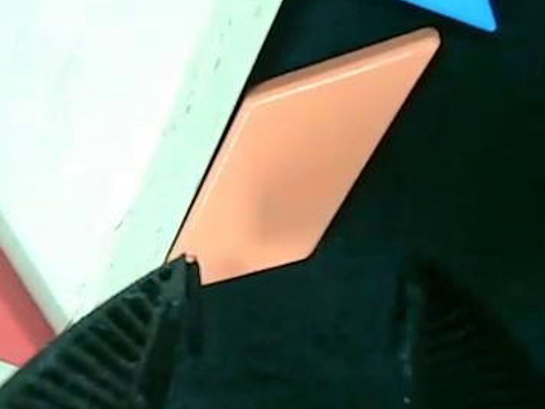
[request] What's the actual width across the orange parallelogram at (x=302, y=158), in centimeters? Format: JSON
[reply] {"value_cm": 2.6}
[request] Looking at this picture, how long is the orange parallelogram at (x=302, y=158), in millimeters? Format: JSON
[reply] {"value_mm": 56}
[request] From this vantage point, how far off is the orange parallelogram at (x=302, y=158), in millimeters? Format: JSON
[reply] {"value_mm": 132}
